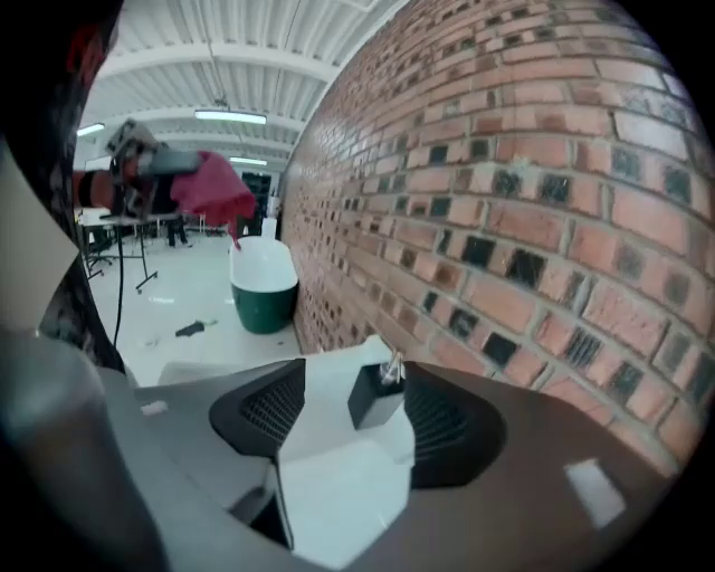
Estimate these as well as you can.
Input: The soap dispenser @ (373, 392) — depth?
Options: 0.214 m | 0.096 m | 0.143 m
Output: 0.214 m
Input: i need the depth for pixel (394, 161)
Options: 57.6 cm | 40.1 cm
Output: 40.1 cm
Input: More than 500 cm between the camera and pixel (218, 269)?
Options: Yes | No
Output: No
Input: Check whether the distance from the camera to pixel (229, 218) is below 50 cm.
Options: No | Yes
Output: Yes
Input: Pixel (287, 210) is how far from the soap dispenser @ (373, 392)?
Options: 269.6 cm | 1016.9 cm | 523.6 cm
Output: 269.6 cm
